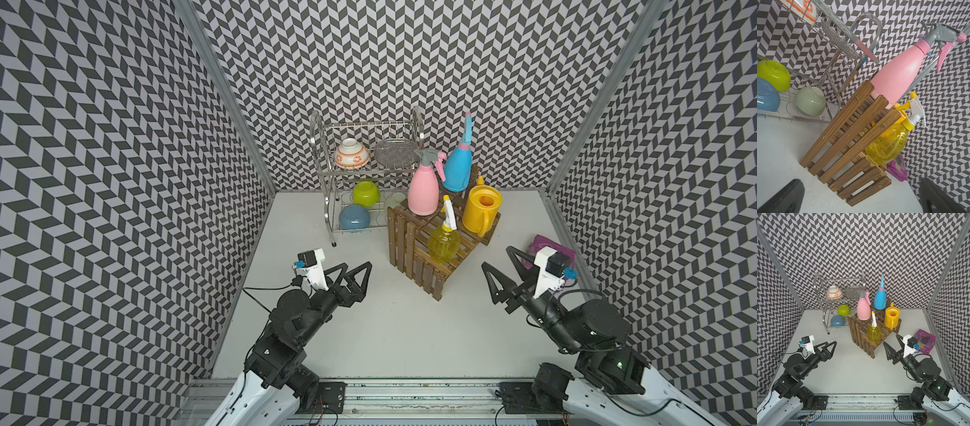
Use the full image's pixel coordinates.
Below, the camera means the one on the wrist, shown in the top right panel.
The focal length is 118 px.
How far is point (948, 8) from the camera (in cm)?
59.7
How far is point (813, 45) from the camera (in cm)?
49.3
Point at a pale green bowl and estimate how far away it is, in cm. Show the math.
Pixel: (810, 101)
Opposite edges: (803, 112), (818, 88)
Span in the image = √((818 - 803)² + (112 - 88)²) = 28 px
Actual span ≈ 10.0 cm
Distance from the camera = focal length × actual span / span in the image = 118 × 10.0 / 28 = 42.1 cm
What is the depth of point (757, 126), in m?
0.339
